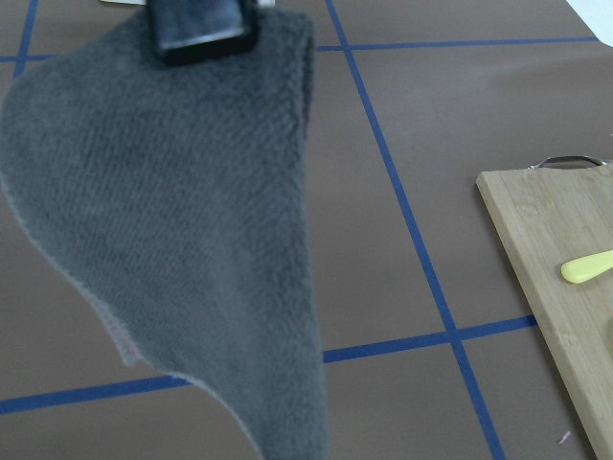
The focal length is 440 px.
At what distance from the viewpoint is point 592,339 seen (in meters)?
0.38

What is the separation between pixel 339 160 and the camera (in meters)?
0.48

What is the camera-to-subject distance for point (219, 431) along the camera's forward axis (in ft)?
1.07

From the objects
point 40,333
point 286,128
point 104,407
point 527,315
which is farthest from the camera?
point 527,315

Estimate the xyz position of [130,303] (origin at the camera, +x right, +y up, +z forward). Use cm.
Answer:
(-6.3, -2.6, 15.7)

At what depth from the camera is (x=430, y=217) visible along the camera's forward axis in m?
0.45

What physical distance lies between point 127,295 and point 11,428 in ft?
0.81

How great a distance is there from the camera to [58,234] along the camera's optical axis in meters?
0.14

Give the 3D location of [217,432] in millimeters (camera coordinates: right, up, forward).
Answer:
(-66, -150, 326)

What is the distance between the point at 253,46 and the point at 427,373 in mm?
325

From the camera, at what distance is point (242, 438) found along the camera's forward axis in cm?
32.6

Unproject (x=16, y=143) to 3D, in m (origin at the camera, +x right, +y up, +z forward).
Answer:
(-0.082, 0.024, 0.124)

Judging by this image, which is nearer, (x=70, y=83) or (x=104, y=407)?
(x=70, y=83)

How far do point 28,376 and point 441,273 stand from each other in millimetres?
354

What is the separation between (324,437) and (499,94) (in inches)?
21.33

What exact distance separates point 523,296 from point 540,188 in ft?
0.42

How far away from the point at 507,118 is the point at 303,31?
1.680ft

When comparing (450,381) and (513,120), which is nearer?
(450,381)

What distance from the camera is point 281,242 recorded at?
12.2cm

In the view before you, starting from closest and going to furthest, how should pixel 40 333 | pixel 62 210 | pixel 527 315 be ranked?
pixel 62 210 < pixel 40 333 < pixel 527 315

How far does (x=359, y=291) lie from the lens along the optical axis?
399mm

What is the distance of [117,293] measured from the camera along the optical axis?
15.4cm

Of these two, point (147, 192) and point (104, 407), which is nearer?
point (147, 192)
